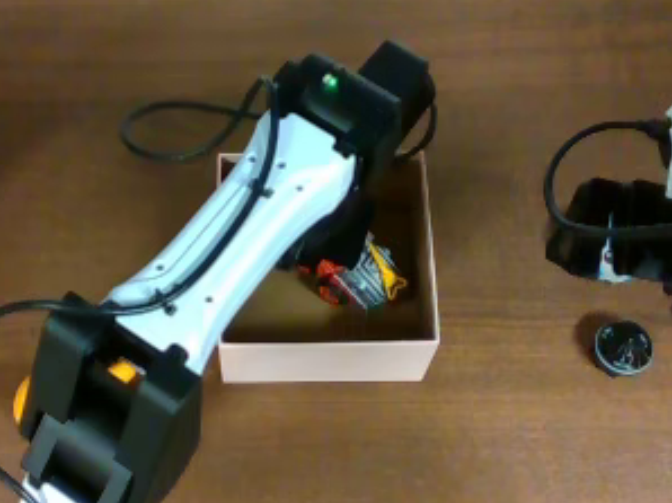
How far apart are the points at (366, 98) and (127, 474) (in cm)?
27.1
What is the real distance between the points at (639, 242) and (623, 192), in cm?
3.7
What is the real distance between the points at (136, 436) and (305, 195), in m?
0.172
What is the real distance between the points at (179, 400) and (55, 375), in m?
0.079
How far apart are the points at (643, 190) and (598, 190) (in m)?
0.029
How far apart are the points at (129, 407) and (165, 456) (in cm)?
5.3
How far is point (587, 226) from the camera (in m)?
0.687
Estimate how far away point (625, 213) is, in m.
0.687
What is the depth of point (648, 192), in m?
0.680
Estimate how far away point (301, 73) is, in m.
0.648
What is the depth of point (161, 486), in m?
0.589
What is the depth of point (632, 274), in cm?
66.9
